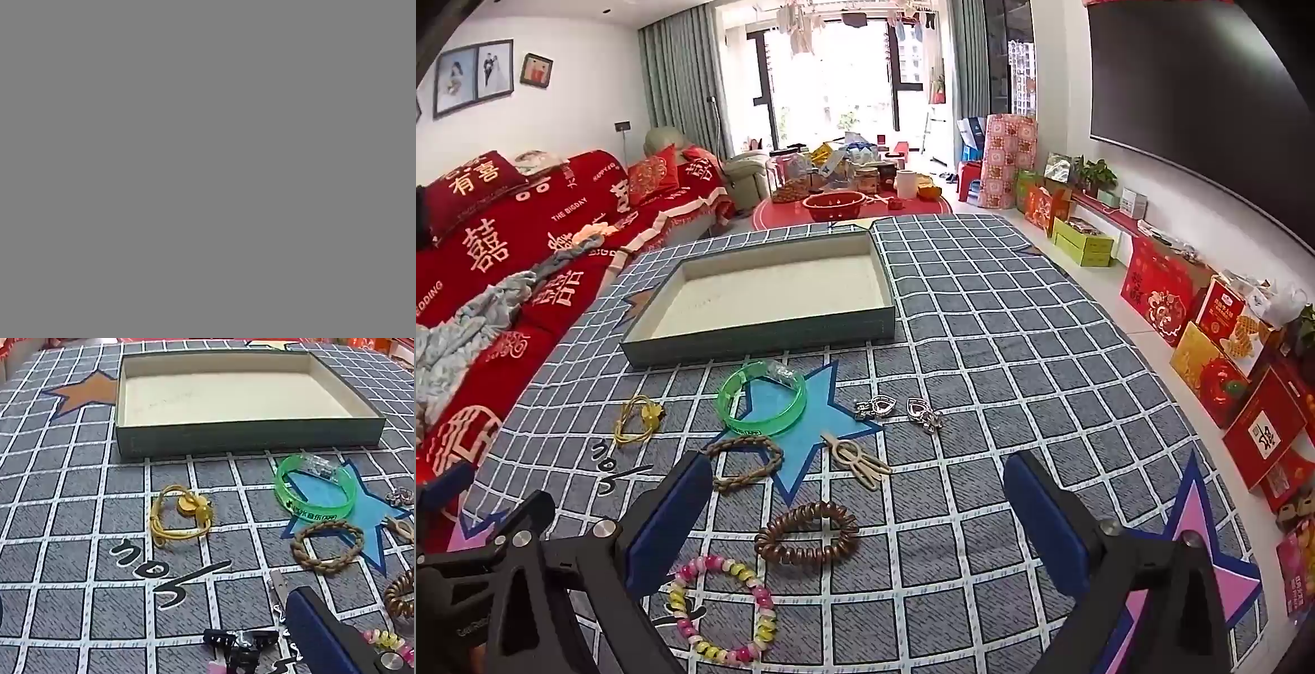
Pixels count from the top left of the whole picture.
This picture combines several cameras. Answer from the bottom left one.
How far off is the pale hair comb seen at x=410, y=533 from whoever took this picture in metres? 0.255
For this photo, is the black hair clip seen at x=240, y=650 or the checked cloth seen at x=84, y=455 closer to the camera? black hair clip
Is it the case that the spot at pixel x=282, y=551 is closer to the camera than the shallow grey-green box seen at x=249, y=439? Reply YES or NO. YES
